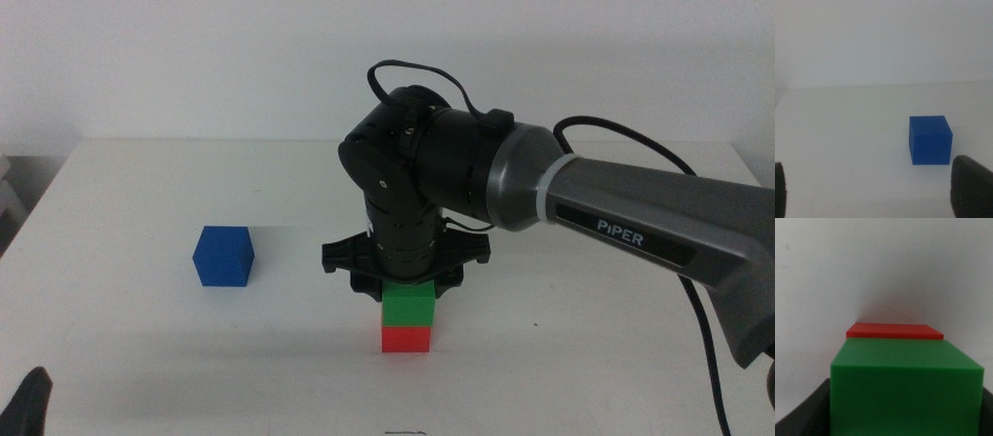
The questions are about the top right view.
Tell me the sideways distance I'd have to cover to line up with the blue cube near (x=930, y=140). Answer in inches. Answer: right 3.5 in
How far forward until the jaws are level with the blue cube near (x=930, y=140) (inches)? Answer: 8.9 in
